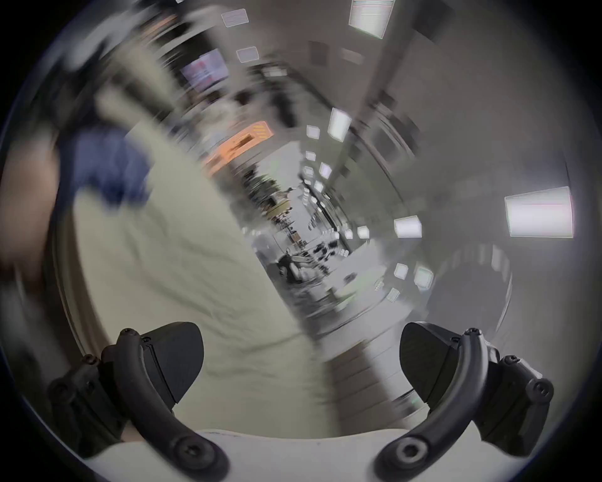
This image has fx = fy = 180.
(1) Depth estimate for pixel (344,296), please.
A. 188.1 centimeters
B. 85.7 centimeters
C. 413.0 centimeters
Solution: C
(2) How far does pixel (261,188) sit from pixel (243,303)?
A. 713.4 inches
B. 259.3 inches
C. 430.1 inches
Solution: B
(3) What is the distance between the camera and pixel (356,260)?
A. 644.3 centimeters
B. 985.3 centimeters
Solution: A
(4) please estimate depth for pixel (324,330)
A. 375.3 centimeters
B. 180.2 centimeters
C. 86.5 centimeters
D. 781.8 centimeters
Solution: A
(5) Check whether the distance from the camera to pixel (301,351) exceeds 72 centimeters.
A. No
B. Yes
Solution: B
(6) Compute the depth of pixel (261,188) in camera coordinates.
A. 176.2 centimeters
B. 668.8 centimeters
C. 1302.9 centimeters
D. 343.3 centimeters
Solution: B
